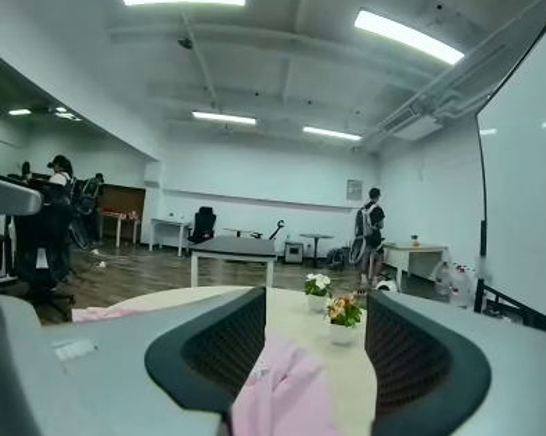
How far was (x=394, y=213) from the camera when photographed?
4335 mm

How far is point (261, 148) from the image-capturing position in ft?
16.70

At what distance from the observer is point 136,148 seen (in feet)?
12.63

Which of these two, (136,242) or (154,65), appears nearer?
(154,65)

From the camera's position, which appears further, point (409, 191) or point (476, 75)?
point (409, 191)

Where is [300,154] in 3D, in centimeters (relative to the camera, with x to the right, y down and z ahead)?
(65.5, -161.2, 511.0)

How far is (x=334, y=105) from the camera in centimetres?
368.1

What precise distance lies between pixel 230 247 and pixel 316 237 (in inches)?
107.76

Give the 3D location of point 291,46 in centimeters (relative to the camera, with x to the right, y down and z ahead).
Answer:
(15.5, -228.3, 225.8)

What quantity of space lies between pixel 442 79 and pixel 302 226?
13.887 feet

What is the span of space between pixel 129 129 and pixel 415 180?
5712 millimetres

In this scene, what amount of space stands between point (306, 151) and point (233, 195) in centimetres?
214.4

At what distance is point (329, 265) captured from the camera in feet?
15.24

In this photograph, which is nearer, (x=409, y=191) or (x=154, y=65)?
(x=154, y=65)

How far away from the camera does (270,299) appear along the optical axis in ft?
3.06

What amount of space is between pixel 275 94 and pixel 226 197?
2.65 meters

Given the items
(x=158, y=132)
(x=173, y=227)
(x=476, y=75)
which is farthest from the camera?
(x=173, y=227)

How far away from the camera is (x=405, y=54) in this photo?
6.644 feet

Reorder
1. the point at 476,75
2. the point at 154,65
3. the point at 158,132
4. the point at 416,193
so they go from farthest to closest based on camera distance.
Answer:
the point at 158,132 → the point at 416,193 → the point at 154,65 → the point at 476,75

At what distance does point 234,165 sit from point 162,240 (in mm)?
2562

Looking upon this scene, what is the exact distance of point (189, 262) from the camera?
4225 mm

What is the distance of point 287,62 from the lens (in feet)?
8.96

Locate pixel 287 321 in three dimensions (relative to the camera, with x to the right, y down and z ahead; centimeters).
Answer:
(4.2, 37.4, 73.1)
